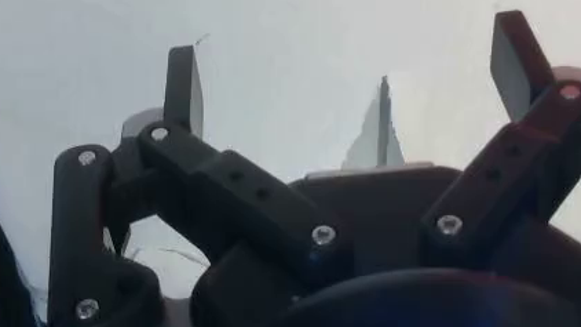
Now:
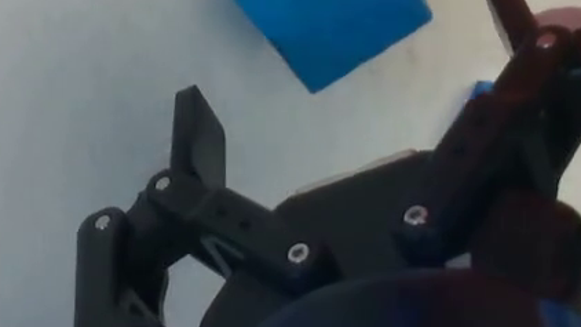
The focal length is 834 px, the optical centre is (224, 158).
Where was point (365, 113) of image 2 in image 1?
out of view
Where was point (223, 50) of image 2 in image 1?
out of view
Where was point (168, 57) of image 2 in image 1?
out of view
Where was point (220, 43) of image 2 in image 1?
out of view
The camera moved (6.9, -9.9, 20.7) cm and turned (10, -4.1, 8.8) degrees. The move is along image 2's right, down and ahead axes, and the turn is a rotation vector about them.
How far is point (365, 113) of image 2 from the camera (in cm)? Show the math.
Match in image 1: out of view, so can't triangulate
Estimated depth ≈ 36.1 cm
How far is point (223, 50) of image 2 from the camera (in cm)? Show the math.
Match in image 1: out of view, so can't triangulate
Estimated depth ≈ 34.0 cm
